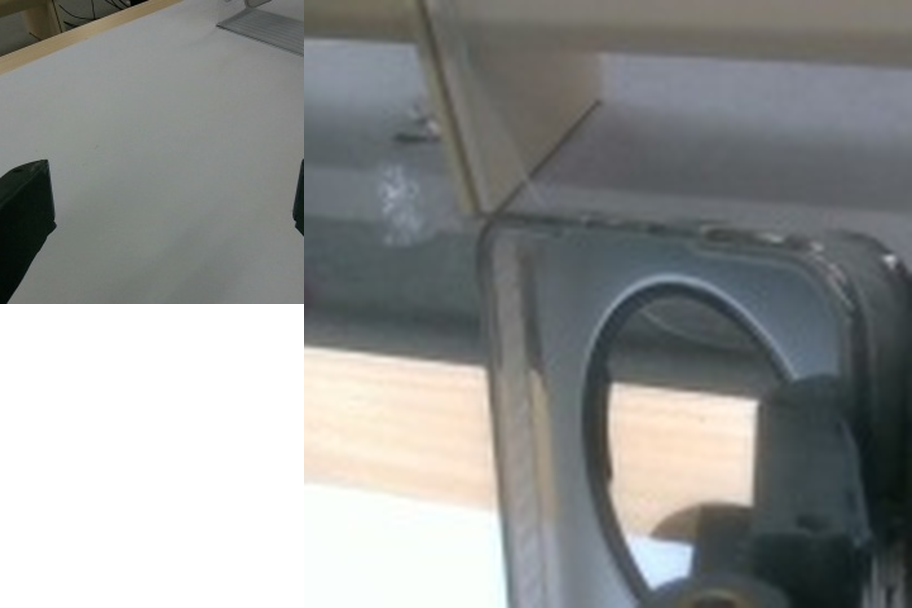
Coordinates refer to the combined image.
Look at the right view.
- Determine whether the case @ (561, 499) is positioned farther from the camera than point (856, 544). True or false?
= True
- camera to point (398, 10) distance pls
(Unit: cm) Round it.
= 172
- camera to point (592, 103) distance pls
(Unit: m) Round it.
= 2.24
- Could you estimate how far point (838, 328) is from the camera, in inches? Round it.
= 4
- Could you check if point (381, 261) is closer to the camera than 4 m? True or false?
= True
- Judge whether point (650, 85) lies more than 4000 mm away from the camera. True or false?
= False
